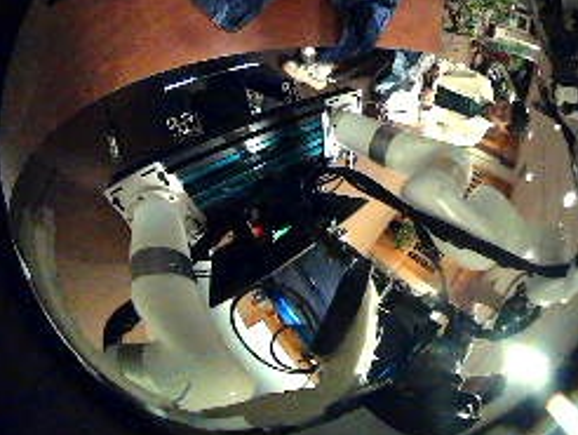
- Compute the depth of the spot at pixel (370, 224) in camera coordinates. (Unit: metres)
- about 3.163 metres
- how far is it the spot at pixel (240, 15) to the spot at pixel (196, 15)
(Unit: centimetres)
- about 5.7 centimetres
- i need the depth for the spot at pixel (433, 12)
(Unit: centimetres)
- about 17.4 centimetres
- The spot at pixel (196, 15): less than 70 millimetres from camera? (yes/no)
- no
